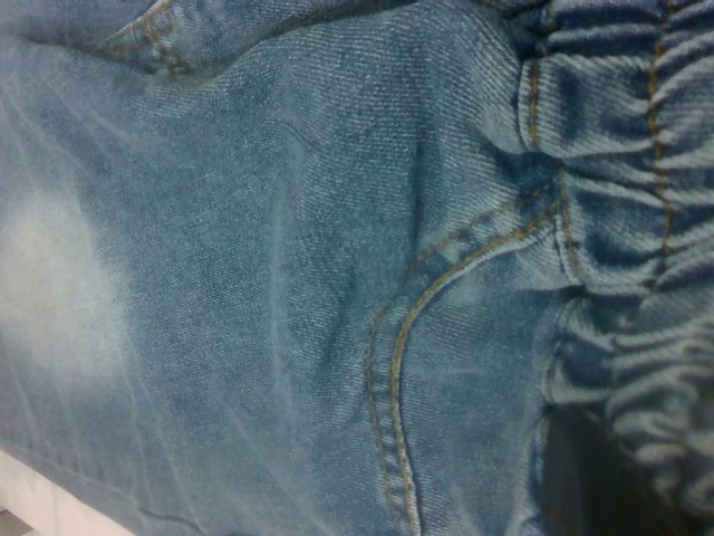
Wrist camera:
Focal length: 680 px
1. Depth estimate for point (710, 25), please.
10.5 cm.
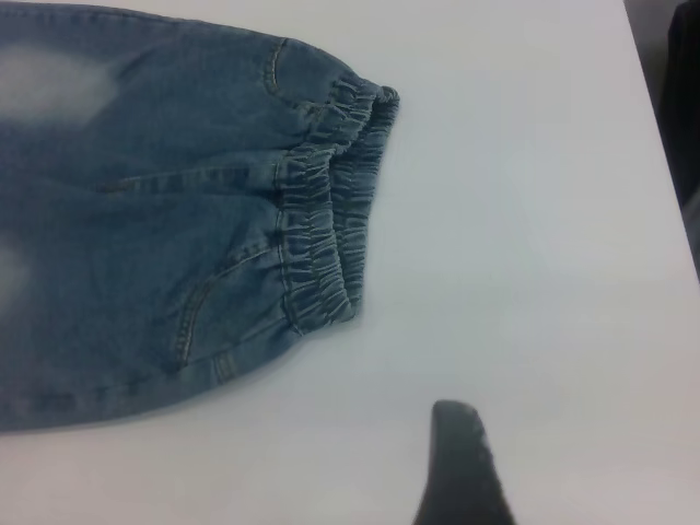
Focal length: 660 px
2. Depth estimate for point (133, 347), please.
44.8 cm.
